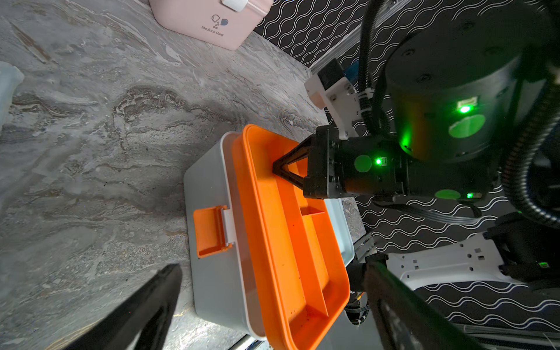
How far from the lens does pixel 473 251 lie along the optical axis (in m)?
0.345

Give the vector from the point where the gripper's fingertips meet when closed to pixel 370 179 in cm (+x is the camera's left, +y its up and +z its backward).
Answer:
(-8.6, 3.9, -8.1)

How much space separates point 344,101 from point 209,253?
208 millimetres

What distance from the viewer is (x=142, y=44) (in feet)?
1.121

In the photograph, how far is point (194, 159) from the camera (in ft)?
1.116

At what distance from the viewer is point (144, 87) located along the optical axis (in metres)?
0.318

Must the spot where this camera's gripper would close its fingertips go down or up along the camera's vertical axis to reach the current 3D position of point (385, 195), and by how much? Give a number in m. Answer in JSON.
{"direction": "up", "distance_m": 0.026}

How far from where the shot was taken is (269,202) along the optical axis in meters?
0.246

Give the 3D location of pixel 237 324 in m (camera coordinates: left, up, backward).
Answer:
(0.038, -0.151, -0.198)

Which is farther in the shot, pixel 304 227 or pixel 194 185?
pixel 194 185

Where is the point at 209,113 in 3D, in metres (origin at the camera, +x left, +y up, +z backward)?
(0.134, 0.099, -0.398)

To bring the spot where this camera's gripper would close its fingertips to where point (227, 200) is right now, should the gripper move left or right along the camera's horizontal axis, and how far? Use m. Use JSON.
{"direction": "left", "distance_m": 0.053}

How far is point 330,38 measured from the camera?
821 millimetres

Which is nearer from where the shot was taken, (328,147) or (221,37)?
(328,147)

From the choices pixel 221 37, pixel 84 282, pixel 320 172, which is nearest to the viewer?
pixel 320 172

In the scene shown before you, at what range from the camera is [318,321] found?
21.1 centimetres

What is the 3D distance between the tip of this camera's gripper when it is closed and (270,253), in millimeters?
84

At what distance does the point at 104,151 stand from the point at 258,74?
0.433m

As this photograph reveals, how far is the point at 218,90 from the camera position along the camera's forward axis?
43.6 cm

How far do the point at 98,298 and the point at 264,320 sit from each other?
182mm

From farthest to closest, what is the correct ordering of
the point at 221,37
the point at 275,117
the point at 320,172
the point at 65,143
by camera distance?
the point at 275,117 > the point at 221,37 > the point at 65,143 > the point at 320,172

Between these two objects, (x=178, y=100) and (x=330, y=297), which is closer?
(x=330, y=297)

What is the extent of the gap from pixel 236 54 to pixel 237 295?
1.727ft

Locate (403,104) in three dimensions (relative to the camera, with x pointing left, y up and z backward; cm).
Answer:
(-7.5, 3.3, -11.4)

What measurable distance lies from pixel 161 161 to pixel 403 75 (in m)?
0.313

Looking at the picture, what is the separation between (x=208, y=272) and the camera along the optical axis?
24.2 cm

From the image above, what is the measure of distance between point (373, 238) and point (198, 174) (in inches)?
29.20
